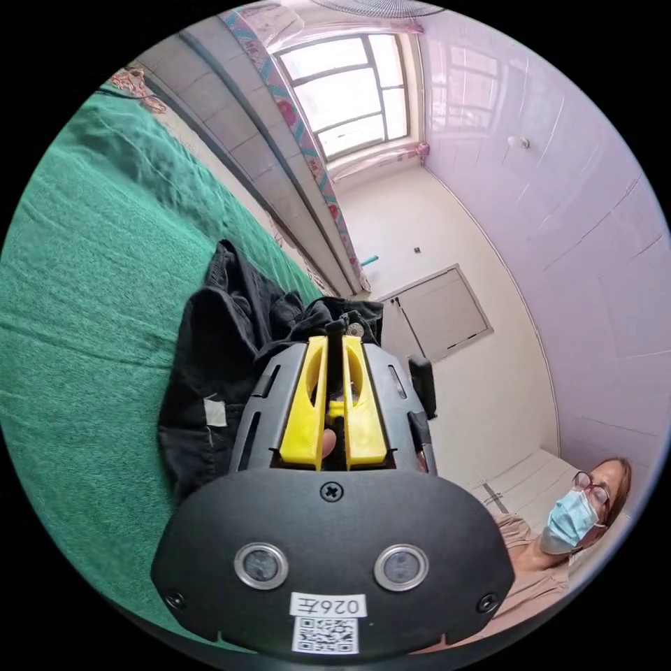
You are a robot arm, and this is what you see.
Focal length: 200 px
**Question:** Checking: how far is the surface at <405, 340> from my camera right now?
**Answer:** 3.041 m

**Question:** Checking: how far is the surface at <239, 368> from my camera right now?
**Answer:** 0.248 m

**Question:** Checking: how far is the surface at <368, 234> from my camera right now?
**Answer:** 3.350 m

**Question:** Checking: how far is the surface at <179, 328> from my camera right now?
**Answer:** 0.187 m

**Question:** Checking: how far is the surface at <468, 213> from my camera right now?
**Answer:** 2.928 m

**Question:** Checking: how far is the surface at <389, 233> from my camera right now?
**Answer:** 3.263 m

